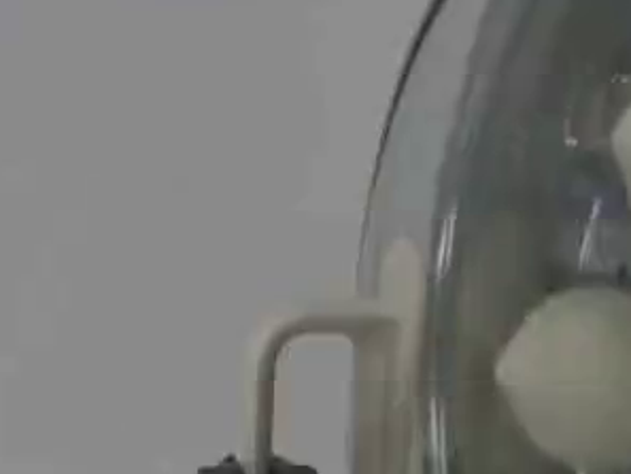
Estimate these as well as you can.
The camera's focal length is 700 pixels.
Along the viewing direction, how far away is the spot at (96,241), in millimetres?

Roughly 486 millimetres from the viewpoint.

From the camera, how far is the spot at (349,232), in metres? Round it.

About 0.52 metres.

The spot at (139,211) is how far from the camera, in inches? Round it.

Its depth is about 19 inches.

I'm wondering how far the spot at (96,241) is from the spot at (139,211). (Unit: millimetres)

It comes to 37 millimetres.

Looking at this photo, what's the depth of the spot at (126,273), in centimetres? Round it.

49 centimetres or so.

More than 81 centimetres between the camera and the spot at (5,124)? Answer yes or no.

No

